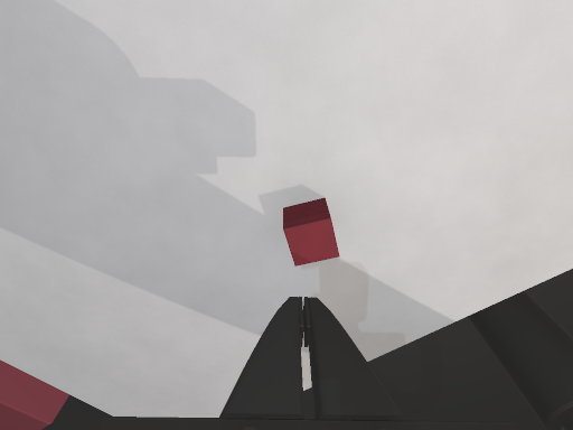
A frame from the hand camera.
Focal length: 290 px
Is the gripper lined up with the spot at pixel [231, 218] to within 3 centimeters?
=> no
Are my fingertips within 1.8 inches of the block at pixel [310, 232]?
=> no
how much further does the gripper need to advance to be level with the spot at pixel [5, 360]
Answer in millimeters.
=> roughly 90 millimeters
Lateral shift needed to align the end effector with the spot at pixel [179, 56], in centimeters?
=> 6.6 centimeters to the left
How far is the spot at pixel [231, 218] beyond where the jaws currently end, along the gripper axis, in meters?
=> roughly 0.093 meters
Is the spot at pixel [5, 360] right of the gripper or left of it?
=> left
